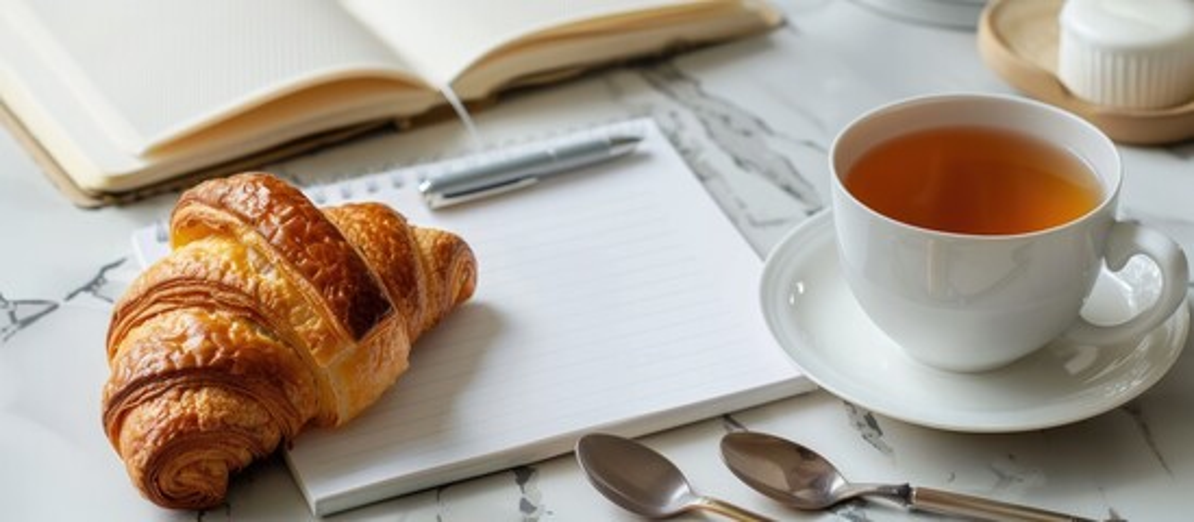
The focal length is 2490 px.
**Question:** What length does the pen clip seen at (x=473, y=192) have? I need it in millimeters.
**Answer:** 45mm

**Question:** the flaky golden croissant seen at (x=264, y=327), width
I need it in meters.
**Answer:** 0.091m

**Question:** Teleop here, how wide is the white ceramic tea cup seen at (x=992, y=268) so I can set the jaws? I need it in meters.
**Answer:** 0.091m

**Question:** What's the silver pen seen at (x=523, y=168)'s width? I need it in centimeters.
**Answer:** 1.3cm

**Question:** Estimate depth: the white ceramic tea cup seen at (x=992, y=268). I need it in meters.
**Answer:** 0.803m

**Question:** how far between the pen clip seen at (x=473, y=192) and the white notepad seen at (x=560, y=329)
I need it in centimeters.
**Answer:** 10.2cm

